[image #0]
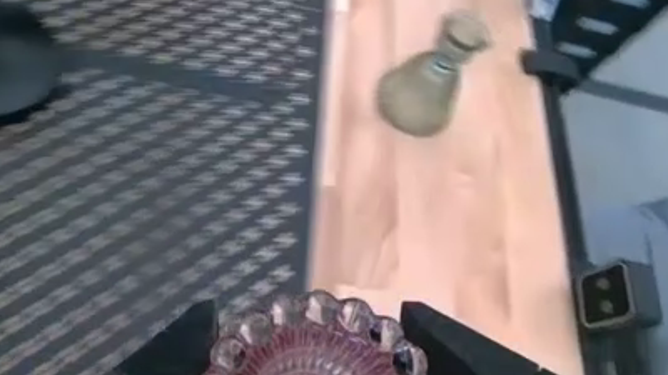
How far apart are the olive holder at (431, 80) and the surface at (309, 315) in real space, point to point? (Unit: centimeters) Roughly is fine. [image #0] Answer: 39 centimetres
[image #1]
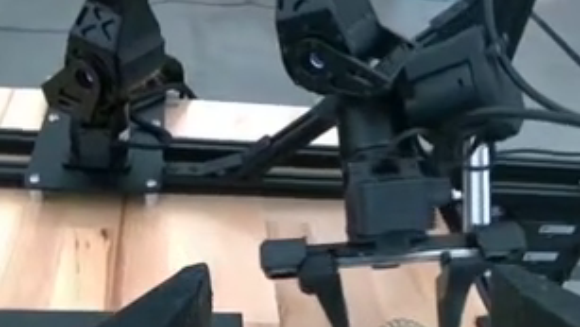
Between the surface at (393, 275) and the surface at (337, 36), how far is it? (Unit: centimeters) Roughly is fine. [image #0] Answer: 23 centimetres
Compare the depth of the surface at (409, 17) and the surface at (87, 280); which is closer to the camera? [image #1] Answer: the surface at (87, 280)
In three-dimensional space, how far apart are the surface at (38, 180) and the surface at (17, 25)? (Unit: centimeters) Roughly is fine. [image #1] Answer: 235 centimetres
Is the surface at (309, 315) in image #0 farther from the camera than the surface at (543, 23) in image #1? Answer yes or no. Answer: no
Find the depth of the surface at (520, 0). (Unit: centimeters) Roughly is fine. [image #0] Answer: 61 centimetres
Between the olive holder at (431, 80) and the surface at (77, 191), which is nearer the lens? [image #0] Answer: the surface at (77, 191)
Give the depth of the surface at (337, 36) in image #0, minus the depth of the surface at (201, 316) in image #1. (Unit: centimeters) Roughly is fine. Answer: 41 centimetres
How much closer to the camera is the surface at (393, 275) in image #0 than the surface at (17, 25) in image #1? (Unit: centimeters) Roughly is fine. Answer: 224 centimetres
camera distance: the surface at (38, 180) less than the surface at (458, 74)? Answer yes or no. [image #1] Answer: no
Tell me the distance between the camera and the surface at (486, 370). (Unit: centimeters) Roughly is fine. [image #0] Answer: 8 centimetres
